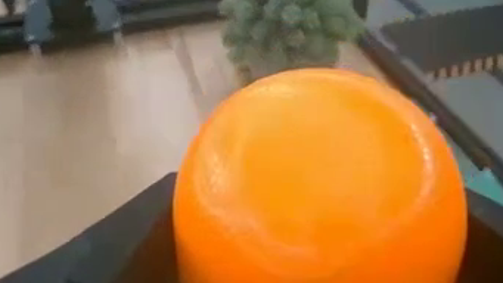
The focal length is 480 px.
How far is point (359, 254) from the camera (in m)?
0.075
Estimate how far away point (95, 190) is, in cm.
46.0
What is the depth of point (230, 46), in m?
0.526
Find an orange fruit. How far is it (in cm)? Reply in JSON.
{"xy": [319, 223], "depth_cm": 7.6}
